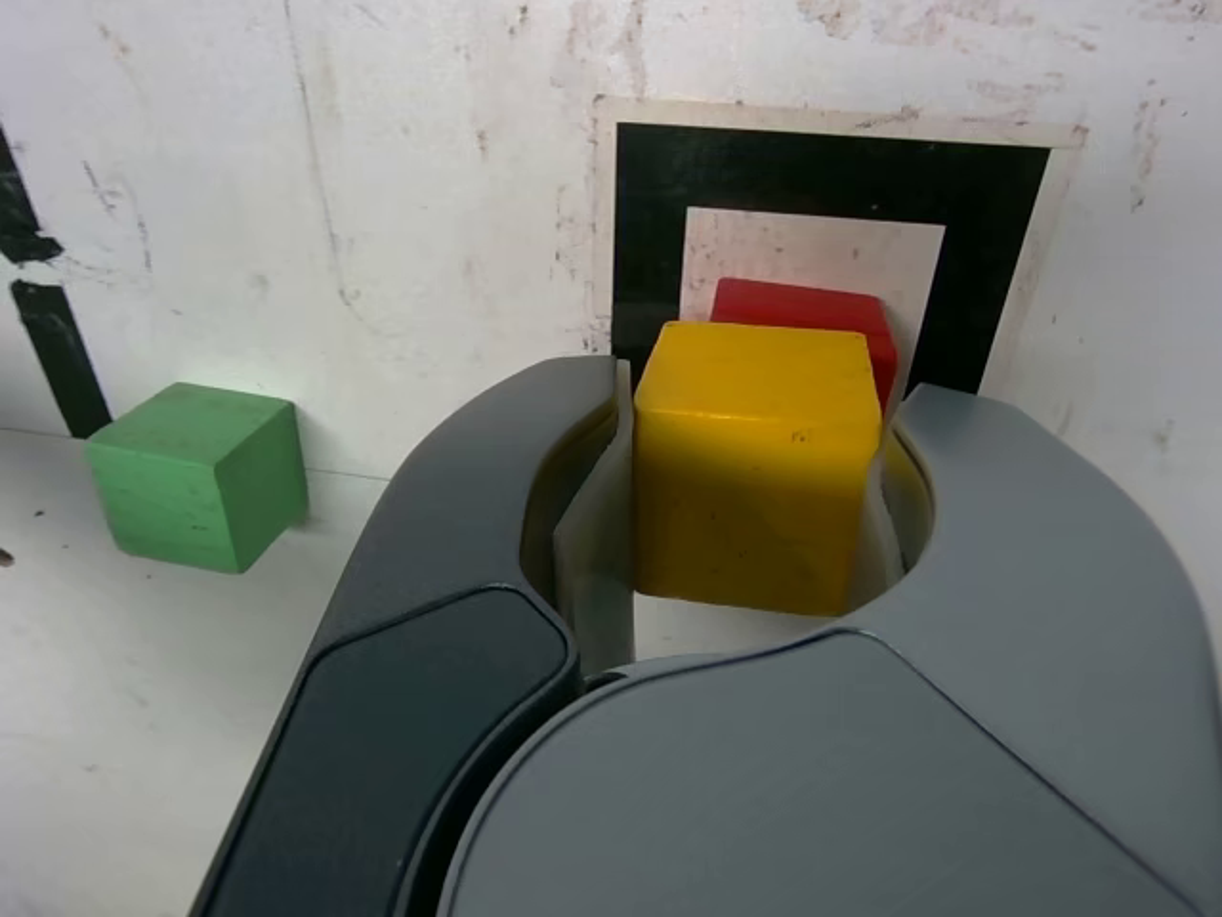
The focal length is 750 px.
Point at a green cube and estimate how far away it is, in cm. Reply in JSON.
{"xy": [197, 472], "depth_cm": 20.0}
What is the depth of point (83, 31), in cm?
18.3
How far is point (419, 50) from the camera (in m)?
0.17
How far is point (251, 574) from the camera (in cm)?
27.5
